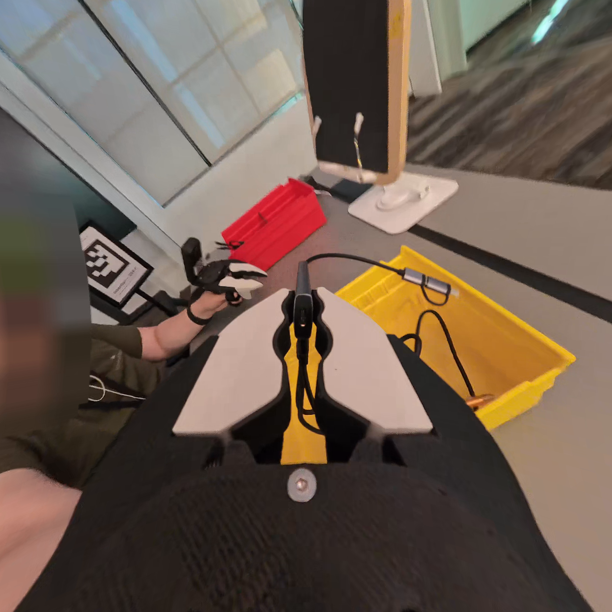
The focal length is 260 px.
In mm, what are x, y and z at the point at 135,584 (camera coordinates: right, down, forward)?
(-26, 42, 39)

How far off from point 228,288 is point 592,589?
0.567 metres

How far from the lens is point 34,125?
84.81 inches

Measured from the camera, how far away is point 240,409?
0.069 metres

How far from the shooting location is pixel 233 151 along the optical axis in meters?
2.792

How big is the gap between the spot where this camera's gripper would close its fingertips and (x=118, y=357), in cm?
62.9

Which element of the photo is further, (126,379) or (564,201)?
(126,379)

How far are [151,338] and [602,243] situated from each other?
894 mm

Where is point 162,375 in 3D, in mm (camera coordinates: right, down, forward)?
(-381, 185, 682)

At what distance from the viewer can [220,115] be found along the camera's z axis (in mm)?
2653

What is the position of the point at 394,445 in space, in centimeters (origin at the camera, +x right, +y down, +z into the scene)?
(2.1, 3.3, 6.1)

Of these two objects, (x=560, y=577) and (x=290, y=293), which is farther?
(x=290, y=293)

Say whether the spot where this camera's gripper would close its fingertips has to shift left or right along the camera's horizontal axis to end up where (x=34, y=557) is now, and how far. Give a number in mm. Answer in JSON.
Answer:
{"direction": "left", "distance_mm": 293}

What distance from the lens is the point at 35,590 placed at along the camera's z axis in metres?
0.041

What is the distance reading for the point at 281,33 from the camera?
2494 millimetres

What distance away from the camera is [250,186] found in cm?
301.4

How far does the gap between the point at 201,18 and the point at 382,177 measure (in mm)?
3163

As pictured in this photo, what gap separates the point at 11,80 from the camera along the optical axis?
2.045m

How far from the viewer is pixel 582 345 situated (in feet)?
0.874

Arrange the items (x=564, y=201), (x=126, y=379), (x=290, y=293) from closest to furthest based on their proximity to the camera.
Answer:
1. (x=290, y=293)
2. (x=564, y=201)
3. (x=126, y=379)

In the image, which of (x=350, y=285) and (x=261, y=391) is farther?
(x=350, y=285)

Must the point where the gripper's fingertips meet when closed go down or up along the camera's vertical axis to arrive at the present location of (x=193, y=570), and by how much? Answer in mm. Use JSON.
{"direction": "down", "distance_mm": 48}

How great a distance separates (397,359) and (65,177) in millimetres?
1903

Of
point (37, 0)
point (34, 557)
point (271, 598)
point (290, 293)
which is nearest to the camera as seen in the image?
point (271, 598)

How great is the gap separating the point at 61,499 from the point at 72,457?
11.4cm

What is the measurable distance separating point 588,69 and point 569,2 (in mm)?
1800

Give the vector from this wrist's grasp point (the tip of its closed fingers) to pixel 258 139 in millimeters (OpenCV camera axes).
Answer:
(-513, -1819, 2665)
